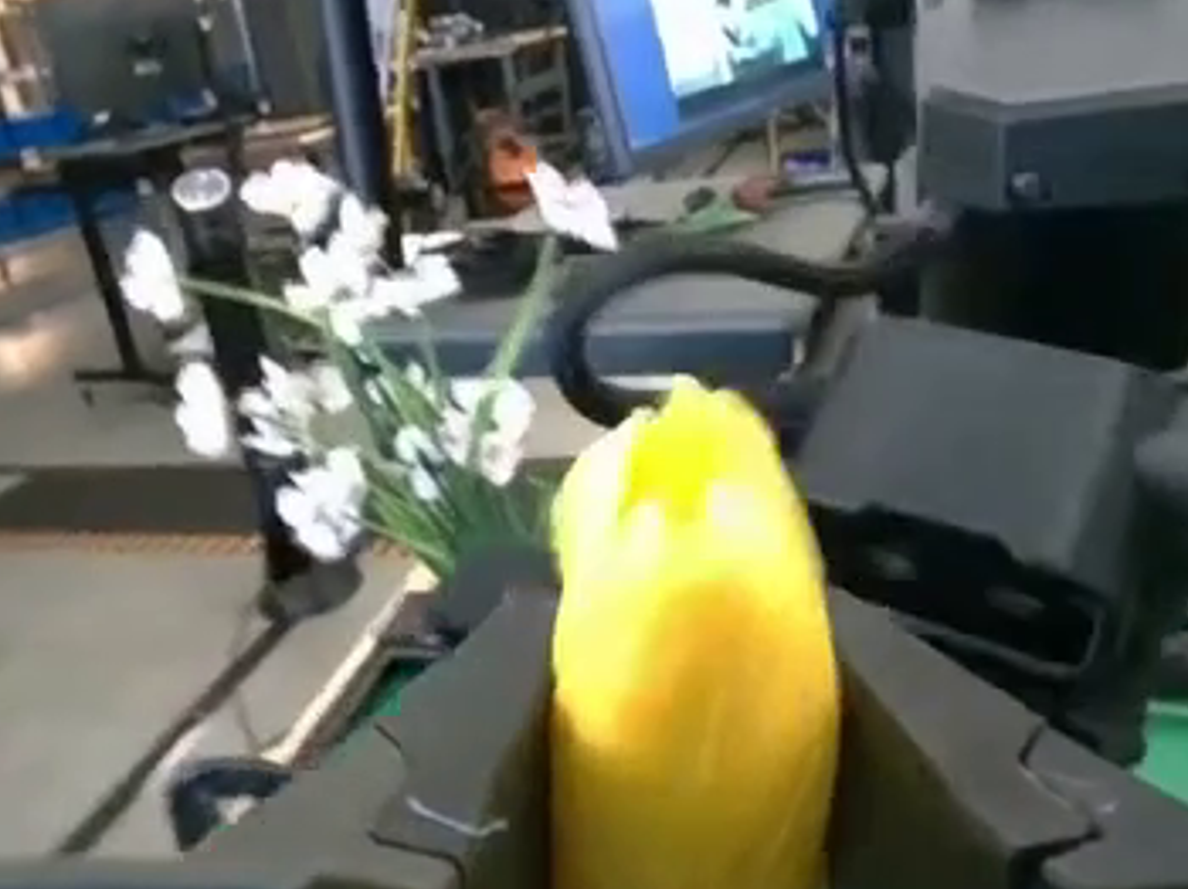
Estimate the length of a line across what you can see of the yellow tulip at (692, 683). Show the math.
Actual size: about 2.2 cm
Endpoints: (554, 683), (836, 683)
Size in pixels = 836 - 554 = 282 px
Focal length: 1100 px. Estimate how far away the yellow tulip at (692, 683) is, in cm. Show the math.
Distance = focal length * actual size / size in pixels = 1100 * 2.2 / 282 = 8.6 cm
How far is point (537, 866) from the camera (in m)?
0.085
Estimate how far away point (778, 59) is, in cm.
112.8
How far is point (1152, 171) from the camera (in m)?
0.178
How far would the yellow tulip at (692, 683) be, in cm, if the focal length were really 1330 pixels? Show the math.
Distance = focal length * actual size / size in pixels = 1330 * 2.2 / 282 = 10.4 cm
